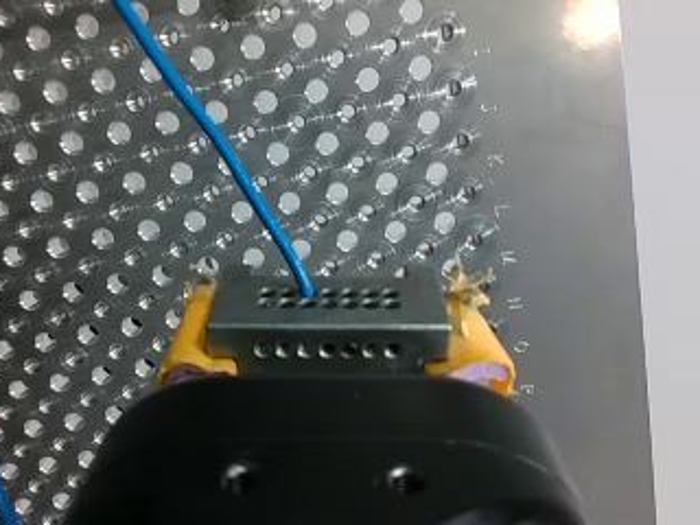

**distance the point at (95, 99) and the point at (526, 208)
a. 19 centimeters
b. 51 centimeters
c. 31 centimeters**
a

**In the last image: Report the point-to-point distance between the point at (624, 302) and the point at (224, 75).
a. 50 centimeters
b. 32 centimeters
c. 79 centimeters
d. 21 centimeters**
d

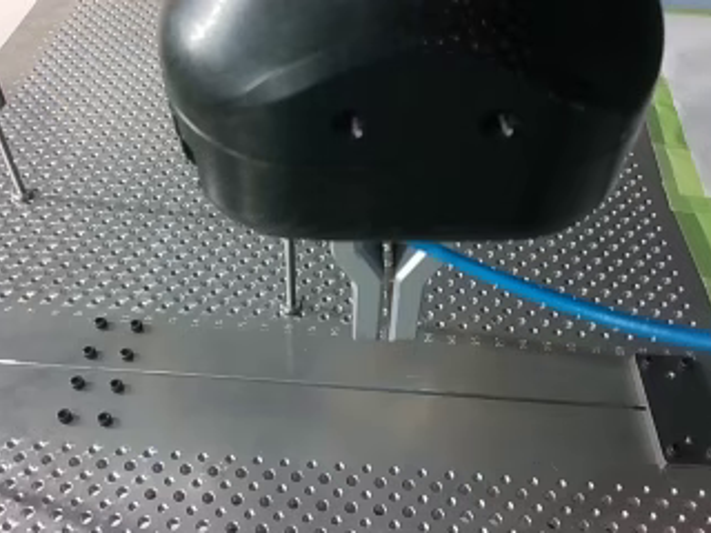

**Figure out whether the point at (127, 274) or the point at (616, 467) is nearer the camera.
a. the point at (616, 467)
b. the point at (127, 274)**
a

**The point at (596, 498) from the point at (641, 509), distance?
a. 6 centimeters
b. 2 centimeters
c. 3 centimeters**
c

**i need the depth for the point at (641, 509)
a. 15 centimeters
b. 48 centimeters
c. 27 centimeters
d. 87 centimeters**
b

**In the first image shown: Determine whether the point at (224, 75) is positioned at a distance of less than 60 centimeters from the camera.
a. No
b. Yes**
b

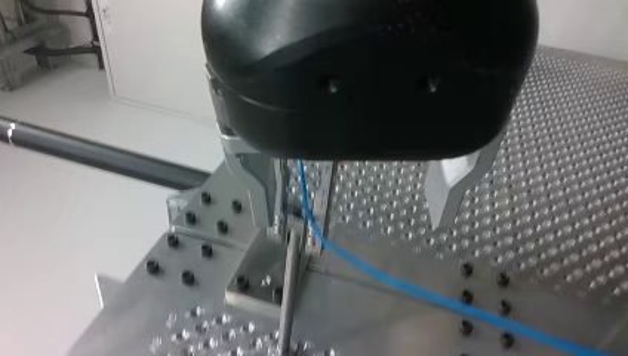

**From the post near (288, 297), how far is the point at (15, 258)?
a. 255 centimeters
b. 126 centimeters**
b

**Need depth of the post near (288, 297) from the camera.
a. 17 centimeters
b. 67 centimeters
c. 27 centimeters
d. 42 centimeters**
c

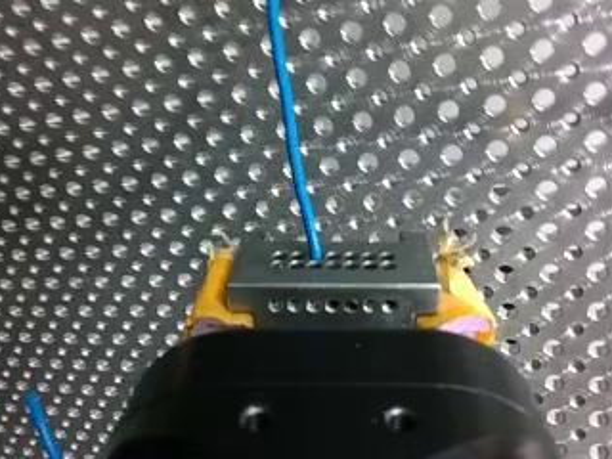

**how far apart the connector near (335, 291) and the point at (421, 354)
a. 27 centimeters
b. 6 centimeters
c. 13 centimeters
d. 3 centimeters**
d

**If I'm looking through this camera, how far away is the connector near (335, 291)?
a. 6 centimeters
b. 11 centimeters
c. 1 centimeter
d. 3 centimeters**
b

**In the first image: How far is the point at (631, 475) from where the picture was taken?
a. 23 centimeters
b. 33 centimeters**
b

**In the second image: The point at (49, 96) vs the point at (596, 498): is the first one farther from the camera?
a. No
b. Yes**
b

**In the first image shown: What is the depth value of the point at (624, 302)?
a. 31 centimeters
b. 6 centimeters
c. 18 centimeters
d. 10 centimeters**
a

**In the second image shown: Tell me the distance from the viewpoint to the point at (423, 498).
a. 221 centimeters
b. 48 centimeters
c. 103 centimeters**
b

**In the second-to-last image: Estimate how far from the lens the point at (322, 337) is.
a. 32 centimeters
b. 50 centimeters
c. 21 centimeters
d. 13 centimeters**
a

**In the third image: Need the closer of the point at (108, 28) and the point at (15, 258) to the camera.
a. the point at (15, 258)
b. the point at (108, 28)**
a

